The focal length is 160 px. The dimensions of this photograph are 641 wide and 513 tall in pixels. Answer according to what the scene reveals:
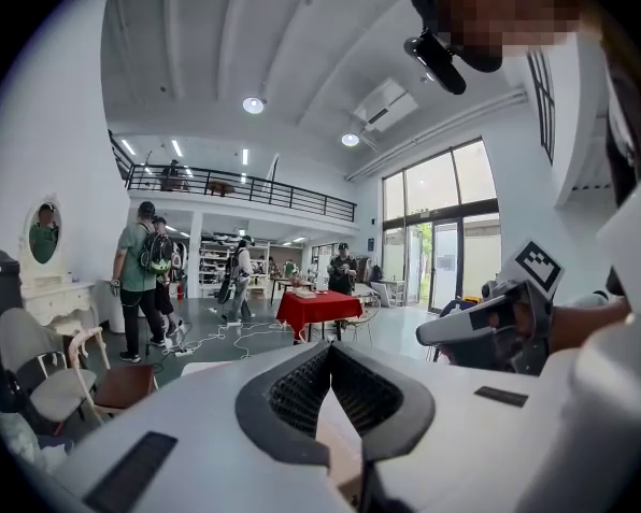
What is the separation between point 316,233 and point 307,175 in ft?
7.587

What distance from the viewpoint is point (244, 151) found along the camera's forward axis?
17.649ft

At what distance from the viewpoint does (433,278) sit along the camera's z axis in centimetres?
364.3

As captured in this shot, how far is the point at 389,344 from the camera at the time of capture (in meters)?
2.172

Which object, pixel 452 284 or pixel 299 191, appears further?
pixel 299 191

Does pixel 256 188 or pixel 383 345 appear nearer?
pixel 383 345

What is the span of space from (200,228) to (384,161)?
594.3cm

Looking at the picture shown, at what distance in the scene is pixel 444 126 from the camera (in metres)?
2.834

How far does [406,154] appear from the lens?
421.4 centimetres

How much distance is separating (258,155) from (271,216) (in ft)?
10.094

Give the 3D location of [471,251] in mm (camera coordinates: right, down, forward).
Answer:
(3496, -149, 2921)

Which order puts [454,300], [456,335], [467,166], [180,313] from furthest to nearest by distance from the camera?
[467,166], [180,313], [454,300], [456,335]

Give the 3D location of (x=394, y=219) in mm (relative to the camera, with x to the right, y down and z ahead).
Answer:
(2387, -1205, 4934)

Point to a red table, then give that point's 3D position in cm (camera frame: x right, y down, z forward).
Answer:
(326, 307), at (5.8, 51.5, 160.5)

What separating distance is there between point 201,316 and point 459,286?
555.0cm

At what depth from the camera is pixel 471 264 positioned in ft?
9.491

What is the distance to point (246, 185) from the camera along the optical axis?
480.6 centimetres

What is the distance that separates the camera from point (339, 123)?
462.2cm
